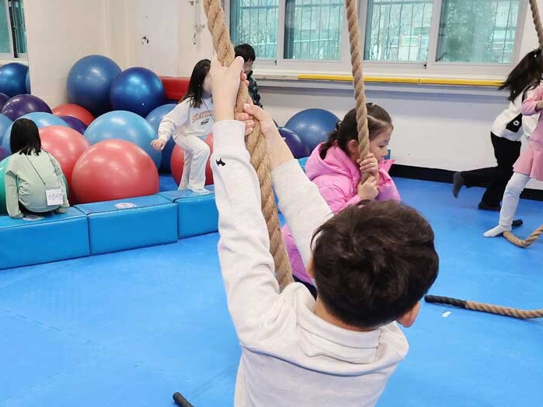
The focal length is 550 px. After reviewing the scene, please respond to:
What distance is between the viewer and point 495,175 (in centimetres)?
489

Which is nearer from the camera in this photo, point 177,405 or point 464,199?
point 177,405

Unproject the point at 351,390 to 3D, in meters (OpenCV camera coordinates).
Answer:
(0.15, 0.35, 1.00)

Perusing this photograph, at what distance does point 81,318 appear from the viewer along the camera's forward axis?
8.73 ft

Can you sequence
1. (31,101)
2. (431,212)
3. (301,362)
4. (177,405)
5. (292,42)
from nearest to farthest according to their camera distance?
(301,362) → (177,405) → (431,212) → (31,101) → (292,42)

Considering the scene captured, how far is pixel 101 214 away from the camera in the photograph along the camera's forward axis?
3574mm

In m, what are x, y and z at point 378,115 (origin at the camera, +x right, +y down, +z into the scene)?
(0.40, -0.33, 2.07)

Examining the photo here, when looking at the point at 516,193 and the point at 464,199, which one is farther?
the point at 464,199

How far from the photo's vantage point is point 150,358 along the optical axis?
7.52 ft

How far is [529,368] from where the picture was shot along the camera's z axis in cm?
222

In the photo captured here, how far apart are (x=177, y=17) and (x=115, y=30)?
96cm

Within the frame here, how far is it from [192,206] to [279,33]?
372 centimetres

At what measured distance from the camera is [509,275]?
3.30 meters

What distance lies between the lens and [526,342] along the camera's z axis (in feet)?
8.04

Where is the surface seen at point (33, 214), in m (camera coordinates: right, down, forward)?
(-1.46, 0.07, 3.55)

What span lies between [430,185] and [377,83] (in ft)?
4.13

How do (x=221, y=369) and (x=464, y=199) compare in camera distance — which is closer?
(x=221, y=369)

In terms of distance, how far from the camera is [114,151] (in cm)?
410

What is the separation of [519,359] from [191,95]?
2.98 m

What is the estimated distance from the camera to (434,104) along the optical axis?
5.81 m

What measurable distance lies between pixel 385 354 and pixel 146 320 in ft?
6.04

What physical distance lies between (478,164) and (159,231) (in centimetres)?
349

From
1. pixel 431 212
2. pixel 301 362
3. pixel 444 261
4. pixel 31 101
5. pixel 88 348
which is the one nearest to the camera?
pixel 301 362
